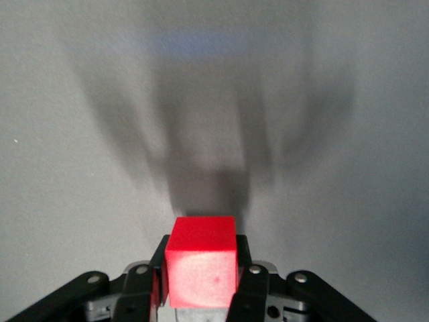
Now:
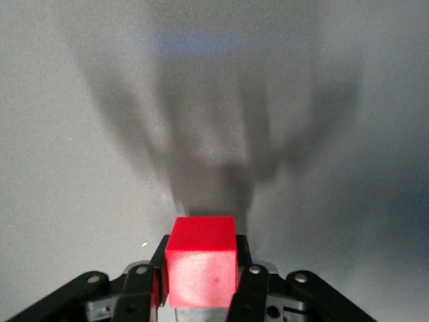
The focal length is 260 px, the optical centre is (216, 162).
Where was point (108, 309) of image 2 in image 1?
on the gripper
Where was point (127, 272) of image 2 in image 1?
on the gripper
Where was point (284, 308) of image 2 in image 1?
on the gripper
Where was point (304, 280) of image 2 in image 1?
on the gripper
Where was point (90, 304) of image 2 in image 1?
on the gripper
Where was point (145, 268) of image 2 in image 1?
on the gripper
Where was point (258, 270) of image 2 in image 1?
on the gripper
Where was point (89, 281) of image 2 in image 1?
on the gripper
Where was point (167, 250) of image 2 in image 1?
on the gripper
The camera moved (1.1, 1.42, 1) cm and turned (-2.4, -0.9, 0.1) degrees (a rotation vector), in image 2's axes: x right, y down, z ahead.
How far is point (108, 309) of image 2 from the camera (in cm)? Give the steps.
Same point in image 1: it moves with the camera, so can't triangulate
Estimated depth ≈ 10.5 cm
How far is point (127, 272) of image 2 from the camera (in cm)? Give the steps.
Same point in image 1: it moves with the camera, so can't triangulate
Estimated depth ≈ 12.0 cm
